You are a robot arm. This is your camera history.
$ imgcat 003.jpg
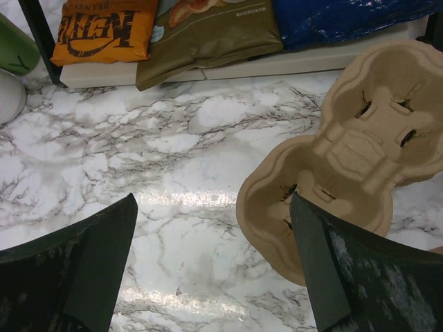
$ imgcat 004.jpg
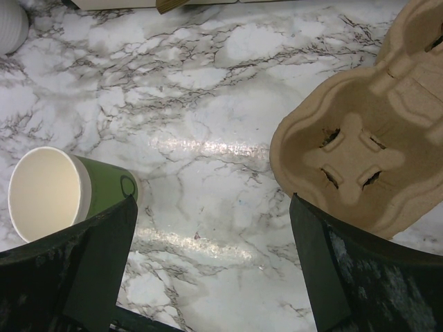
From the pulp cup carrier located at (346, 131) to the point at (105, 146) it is 28.9 centimeters.
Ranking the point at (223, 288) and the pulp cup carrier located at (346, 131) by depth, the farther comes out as the point at (223, 288).
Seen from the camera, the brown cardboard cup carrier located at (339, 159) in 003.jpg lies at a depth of 21.2 centimeters.
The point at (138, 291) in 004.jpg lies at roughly 32.7 centimeters from the camera.
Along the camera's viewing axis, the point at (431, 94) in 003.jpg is 22.1 centimeters out.
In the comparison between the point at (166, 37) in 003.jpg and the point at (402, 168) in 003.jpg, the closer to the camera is the point at (402, 168) in 003.jpg.
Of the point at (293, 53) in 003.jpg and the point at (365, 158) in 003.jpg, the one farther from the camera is the point at (293, 53) in 003.jpg.
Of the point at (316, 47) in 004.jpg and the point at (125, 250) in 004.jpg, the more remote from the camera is the point at (316, 47) in 004.jpg.
